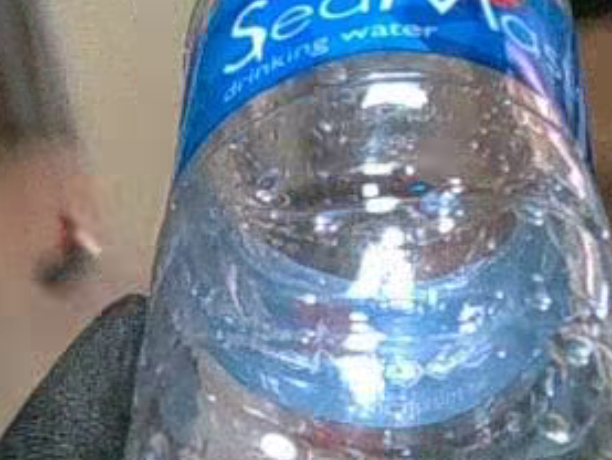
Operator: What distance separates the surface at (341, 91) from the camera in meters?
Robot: 0.09 metres
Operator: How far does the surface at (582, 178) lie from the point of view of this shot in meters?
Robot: 0.09 metres
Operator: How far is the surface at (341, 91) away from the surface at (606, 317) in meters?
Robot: 0.03 metres
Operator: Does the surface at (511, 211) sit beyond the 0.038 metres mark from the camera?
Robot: Yes
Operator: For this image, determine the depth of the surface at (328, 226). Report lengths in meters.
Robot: 0.08 metres
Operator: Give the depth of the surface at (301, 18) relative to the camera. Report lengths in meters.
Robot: 0.09 metres
